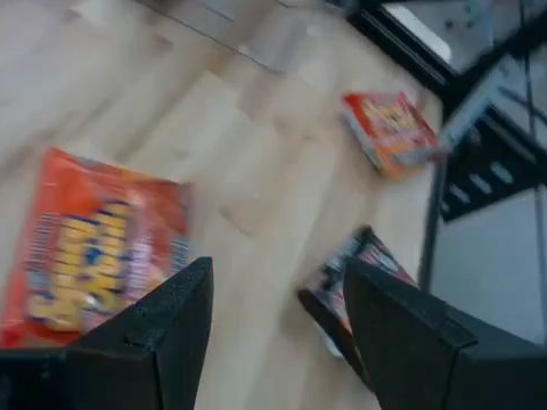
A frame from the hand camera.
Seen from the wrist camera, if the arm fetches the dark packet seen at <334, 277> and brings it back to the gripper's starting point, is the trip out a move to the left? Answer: No
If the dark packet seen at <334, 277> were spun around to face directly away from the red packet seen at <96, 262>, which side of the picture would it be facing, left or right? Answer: Right
